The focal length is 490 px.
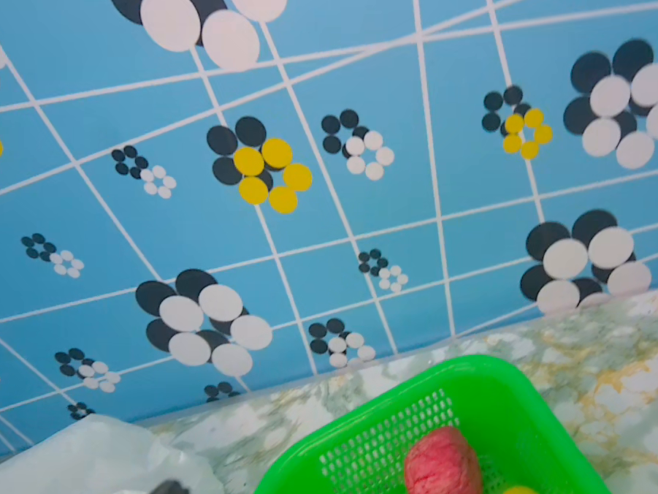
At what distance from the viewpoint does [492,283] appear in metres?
0.599

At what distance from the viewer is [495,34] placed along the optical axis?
45.2 centimetres

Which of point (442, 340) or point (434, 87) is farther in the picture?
point (442, 340)

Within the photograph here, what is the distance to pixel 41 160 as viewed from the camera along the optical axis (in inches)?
23.96

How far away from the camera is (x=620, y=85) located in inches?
17.80

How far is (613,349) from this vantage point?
498 millimetres

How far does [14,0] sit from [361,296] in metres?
0.452

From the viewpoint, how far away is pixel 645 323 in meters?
0.504

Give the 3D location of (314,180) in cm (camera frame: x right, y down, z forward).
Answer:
(-1.1, -7.2, 56.8)

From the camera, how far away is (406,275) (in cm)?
61.3

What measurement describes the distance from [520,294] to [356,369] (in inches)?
9.30

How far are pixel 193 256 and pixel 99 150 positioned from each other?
0.492ft

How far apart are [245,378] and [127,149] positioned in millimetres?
333

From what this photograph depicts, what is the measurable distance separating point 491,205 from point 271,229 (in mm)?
264

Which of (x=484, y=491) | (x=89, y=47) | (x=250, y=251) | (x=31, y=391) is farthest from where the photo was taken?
(x=31, y=391)

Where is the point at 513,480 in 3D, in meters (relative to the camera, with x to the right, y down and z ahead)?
(0.174, 0.206, 0.444)

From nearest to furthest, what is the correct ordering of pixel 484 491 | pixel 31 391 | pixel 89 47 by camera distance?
1. pixel 484 491
2. pixel 89 47
3. pixel 31 391

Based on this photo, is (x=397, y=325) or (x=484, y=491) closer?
(x=484, y=491)

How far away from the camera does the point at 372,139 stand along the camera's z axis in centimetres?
53.1

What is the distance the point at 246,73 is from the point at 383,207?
0.199 meters

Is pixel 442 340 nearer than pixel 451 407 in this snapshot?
No

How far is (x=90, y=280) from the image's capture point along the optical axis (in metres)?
0.690

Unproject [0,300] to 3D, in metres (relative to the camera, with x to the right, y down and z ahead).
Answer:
(-0.406, 0.062, 0.724)
